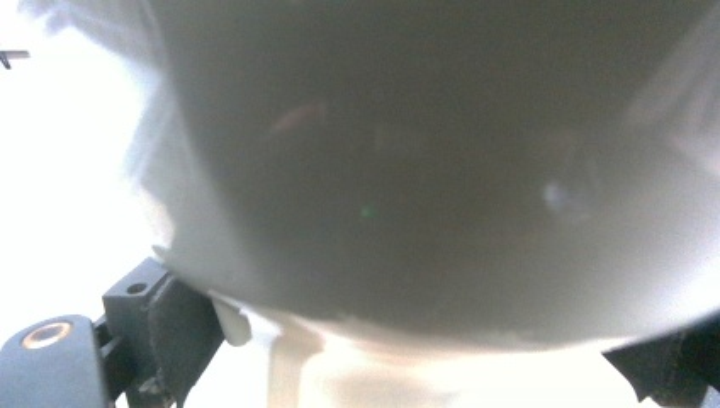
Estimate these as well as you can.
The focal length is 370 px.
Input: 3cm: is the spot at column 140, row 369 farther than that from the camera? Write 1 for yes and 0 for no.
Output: 1
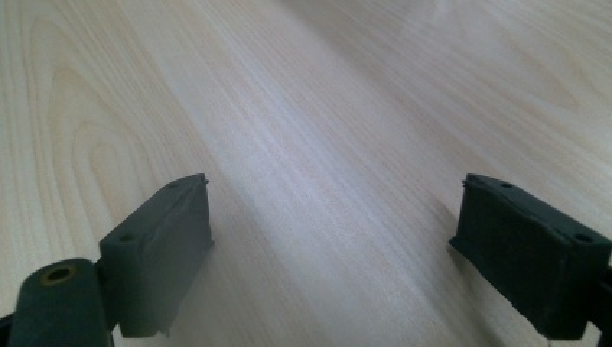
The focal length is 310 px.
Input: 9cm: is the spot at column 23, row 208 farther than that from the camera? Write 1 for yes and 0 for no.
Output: 1
